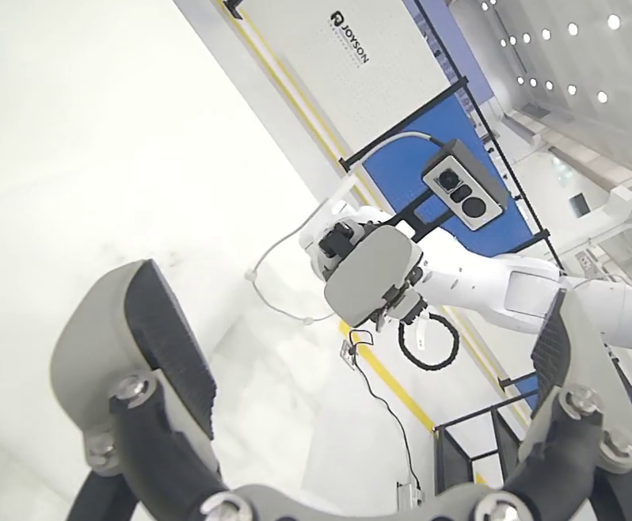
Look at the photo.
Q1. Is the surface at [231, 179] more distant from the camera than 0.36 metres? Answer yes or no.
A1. Yes.

